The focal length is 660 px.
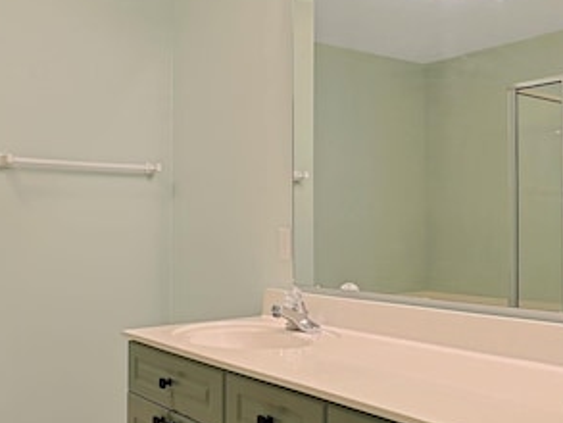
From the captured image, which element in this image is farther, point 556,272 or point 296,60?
point 296,60

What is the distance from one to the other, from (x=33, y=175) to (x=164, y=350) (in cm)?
121

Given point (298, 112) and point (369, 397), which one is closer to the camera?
point (369, 397)

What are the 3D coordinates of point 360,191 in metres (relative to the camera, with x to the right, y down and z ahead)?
(0.26, -0.07, 2.17)

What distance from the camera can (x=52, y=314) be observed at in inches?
111

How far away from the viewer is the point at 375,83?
2122 millimetres

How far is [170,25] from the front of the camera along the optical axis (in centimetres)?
317

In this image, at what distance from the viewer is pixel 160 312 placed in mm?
3115

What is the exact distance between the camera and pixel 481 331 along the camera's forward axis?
65.3 inches

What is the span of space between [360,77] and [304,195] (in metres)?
0.45

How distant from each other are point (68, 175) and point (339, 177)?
1259 millimetres

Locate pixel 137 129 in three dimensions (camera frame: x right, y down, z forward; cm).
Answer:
(-64, -36, 307)

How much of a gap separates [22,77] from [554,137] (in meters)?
2.10

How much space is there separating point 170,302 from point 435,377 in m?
1.88

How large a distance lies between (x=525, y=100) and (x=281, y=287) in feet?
3.69

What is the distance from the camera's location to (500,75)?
173 cm

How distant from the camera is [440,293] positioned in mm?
1838

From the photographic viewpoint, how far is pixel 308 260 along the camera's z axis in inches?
91.2

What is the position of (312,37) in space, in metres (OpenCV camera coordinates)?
(0.11, -0.60, 2.30)

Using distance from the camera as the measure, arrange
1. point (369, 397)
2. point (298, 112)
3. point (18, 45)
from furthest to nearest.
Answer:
1. point (18, 45)
2. point (298, 112)
3. point (369, 397)

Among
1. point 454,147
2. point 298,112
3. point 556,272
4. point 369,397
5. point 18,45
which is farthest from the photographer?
point 18,45

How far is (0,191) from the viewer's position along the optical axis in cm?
272
